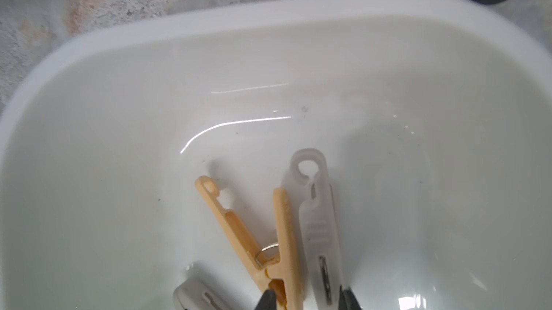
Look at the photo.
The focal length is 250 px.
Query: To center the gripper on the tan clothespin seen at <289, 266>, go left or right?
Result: left
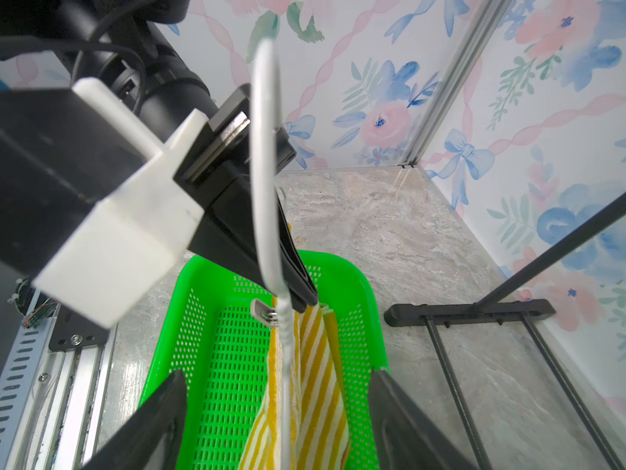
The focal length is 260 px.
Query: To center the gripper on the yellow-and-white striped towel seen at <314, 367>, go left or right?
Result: right
